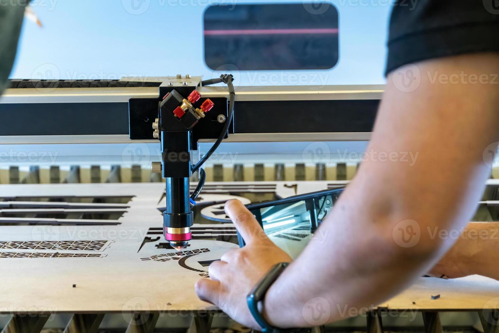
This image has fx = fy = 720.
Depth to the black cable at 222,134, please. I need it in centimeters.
70 cm
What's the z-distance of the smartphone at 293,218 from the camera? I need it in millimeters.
792 mm
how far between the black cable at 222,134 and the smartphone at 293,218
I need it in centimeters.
15 cm
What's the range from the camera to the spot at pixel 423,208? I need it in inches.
19 in
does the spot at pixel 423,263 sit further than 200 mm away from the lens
yep
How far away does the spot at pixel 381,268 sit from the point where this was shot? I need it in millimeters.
501 mm
